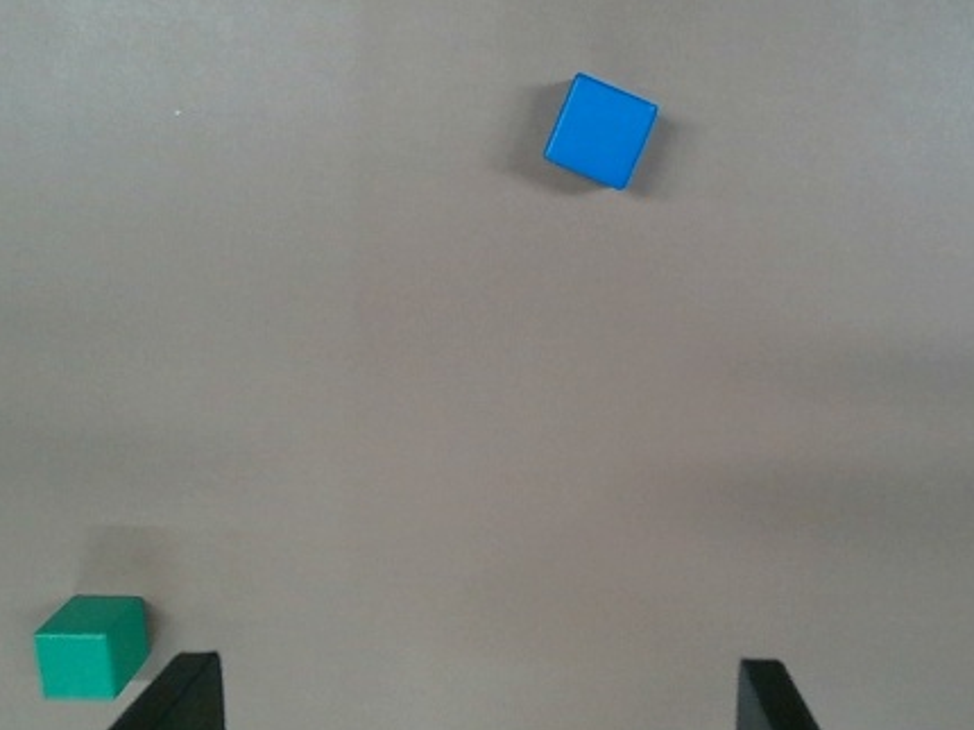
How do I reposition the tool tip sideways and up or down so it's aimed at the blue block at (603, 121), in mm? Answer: right: 45, up: 154
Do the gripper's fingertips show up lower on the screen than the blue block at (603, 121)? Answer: yes
